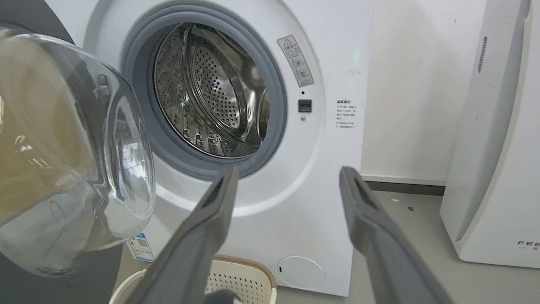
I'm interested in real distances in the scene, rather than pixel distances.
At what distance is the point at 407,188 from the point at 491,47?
56.5 cm

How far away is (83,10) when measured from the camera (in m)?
0.46

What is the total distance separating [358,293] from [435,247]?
0.30 metres

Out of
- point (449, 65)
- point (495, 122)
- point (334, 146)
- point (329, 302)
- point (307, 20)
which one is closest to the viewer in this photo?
point (307, 20)

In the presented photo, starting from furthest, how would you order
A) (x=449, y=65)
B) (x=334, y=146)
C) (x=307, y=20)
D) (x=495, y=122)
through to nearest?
(x=449, y=65) > (x=495, y=122) > (x=334, y=146) > (x=307, y=20)

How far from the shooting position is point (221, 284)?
588 mm

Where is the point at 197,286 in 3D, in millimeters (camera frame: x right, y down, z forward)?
(-19, 35, 66)

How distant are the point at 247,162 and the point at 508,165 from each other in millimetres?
544

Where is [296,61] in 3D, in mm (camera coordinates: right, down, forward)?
(43, -143, 407)

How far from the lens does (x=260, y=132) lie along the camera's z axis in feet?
2.90

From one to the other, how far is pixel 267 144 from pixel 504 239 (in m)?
0.63

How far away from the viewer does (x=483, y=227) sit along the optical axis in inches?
22.93

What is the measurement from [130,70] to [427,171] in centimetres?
95.4

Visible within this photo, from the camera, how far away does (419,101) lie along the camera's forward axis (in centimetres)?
81.4

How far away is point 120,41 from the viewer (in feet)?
1.59

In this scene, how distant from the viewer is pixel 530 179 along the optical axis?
0.49 meters

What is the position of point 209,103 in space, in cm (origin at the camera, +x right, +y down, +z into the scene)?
(-20.7, -16.8, 90.2)

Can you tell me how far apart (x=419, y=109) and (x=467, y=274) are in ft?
1.66

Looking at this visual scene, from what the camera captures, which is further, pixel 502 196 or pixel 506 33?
pixel 502 196

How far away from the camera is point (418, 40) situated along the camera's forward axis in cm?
75.1

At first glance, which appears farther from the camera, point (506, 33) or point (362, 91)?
point (506, 33)

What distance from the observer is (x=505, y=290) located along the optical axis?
0.57m

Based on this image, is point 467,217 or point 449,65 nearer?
point 467,217
